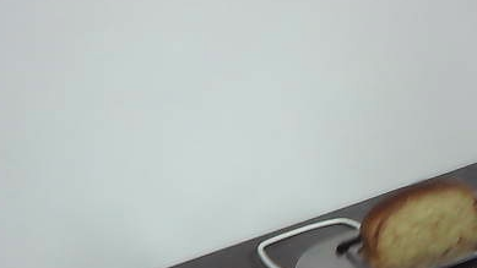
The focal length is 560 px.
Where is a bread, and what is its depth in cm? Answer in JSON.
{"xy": [424, 227], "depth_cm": 44.1}
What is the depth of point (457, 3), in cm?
86.5
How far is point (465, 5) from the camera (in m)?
0.871
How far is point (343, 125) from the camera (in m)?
0.865
